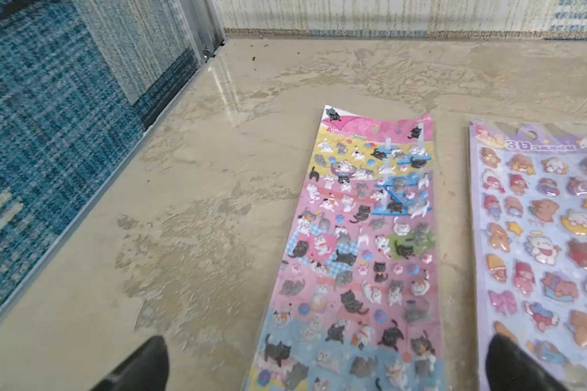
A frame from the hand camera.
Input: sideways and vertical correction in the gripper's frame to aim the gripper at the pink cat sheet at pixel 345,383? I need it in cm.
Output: 0.8 cm to the right and 7.0 cm down
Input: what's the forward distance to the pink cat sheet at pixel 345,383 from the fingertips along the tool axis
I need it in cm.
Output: Around 3.2 cm
